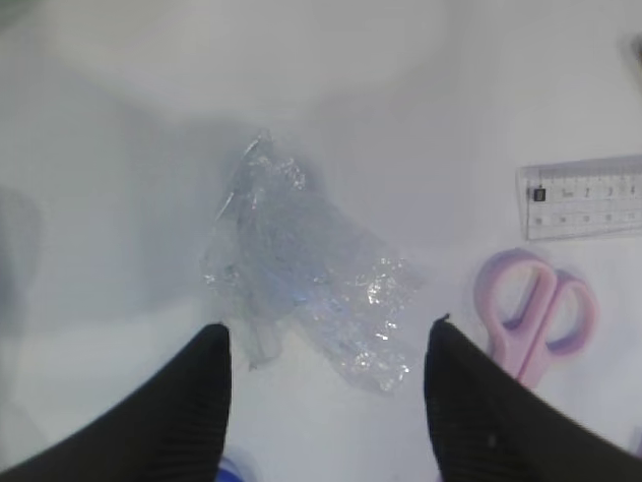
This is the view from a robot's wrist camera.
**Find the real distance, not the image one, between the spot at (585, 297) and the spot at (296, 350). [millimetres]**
113 millimetres

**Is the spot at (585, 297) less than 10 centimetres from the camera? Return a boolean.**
False

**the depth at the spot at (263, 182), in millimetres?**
162 millimetres

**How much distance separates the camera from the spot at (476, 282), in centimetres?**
18.3 centimetres

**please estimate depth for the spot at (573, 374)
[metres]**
0.197 metres

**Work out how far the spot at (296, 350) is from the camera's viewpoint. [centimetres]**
16.9 centimetres

